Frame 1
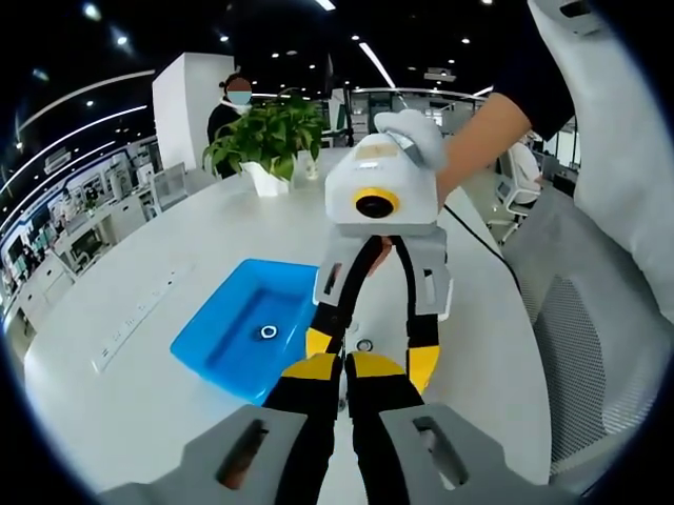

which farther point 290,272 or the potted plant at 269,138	The potted plant at 269,138
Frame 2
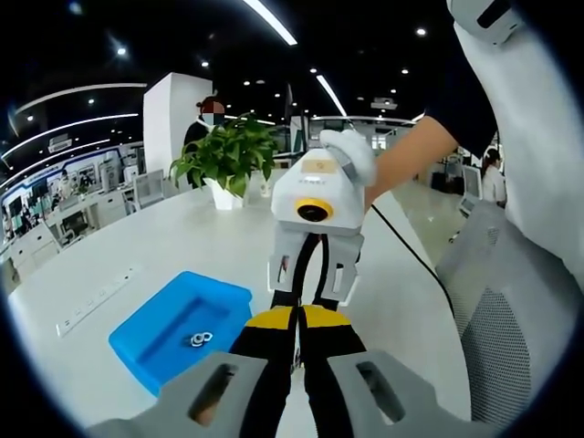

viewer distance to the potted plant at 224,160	550mm
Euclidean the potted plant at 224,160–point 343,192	522mm
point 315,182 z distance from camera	125mm
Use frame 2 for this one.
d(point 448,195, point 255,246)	5107mm
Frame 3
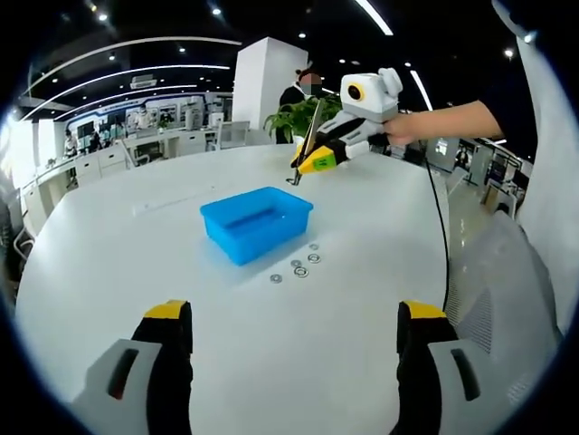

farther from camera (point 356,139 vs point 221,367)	Point 356,139
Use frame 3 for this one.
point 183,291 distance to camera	204mm
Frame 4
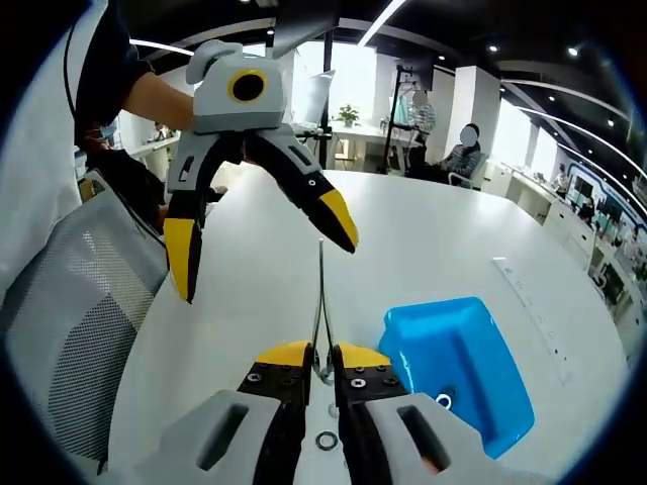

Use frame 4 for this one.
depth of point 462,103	2709mm
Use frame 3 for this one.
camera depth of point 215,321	179mm
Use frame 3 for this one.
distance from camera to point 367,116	223mm
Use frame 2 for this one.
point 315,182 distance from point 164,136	3324mm
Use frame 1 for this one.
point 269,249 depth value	408mm
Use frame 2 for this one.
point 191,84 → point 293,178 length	3725mm
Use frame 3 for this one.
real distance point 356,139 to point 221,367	299mm
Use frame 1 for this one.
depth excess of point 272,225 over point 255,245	76mm
